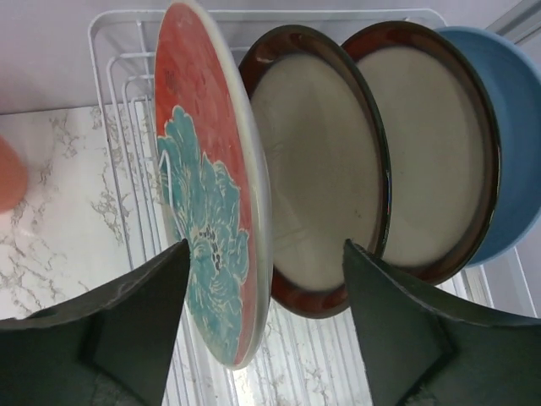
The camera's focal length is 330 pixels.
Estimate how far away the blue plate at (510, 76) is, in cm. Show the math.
Actual size ≈ 14.5 cm
Edges: (485, 31), (514, 244)
Size in pixels = √((514 - 485)² + (244 - 31)²) = 215 px
Distance = focal length · actual size / size in pixels = 330 · 14.5 / 215 = 22.3 cm
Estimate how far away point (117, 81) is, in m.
0.29
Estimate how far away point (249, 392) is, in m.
0.32
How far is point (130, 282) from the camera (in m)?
0.10
